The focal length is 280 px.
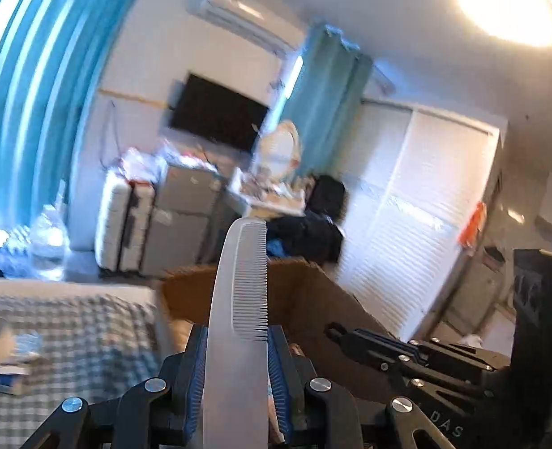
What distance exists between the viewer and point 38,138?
49.68 inches

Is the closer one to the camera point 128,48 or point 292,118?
point 128,48

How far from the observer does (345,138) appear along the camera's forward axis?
8.650 ft

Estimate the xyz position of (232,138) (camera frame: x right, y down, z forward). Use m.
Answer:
(-0.313, -0.664, 2.024)

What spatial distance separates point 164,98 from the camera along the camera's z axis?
1.670 meters

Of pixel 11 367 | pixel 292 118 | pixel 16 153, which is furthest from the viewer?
pixel 292 118

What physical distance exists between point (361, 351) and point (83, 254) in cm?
200.1

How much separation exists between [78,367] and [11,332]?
121 mm

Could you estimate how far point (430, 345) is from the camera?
0.525 ft

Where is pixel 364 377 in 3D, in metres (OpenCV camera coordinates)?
(0.121, 0.189, 0.304)

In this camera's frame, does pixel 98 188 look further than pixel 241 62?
No

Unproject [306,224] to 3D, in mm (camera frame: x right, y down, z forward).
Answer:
(177, -1, 1578)

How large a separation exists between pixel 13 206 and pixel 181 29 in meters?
1.726

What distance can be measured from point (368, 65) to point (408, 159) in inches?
45.27

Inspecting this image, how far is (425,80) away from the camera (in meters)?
2.202

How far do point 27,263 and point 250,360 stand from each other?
5.321 feet

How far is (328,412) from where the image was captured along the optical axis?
62 millimetres

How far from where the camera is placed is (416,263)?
2.025m

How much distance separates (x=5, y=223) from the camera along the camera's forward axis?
1.259 meters

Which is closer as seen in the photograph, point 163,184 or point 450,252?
point 163,184

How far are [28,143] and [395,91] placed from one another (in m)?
3.546

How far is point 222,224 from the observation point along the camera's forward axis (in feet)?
7.000

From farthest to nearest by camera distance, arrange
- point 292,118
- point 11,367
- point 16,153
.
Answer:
point 292,118 → point 16,153 → point 11,367
